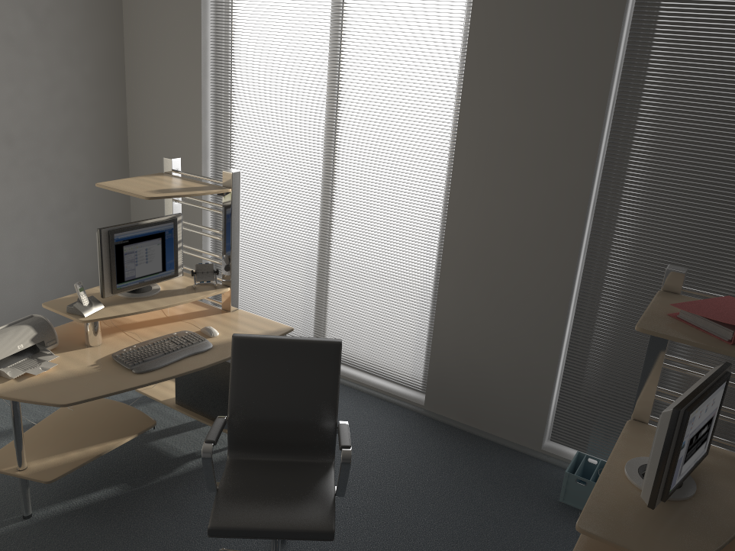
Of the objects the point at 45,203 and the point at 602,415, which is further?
the point at 45,203

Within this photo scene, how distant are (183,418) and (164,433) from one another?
0.19 m

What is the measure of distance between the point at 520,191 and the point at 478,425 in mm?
1521

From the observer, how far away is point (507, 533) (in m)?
3.46

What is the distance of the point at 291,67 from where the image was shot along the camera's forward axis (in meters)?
4.59

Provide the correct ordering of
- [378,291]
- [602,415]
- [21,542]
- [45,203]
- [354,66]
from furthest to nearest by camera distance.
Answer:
[45,203]
[378,291]
[354,66]
[602,415]
[21,542]

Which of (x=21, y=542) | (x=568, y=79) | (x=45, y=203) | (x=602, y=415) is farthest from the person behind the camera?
(x=45, y=203)

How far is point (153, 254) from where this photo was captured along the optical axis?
370 cm

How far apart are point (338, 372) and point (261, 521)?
71cm

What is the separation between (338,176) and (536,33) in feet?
5.38

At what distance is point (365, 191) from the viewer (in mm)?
4528

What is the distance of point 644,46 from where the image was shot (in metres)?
3.33

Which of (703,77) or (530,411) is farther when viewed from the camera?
(530,411)

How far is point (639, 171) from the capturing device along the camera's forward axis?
3484mm

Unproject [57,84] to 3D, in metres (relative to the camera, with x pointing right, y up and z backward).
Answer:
(-2.17, 1.34, -4.73)

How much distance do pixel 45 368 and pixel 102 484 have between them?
0.78 meters

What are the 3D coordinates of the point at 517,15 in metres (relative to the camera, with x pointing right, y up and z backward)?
(0.78, 1.36, -3.54)

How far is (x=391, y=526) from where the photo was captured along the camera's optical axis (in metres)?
3.44

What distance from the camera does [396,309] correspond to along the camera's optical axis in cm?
451

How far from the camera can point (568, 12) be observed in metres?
3.41

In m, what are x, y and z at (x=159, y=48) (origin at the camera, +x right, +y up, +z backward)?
(-1.52, 1.66, -4.94)

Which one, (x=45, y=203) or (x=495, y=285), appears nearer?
(x=495, y=285)

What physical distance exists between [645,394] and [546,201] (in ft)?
4.20
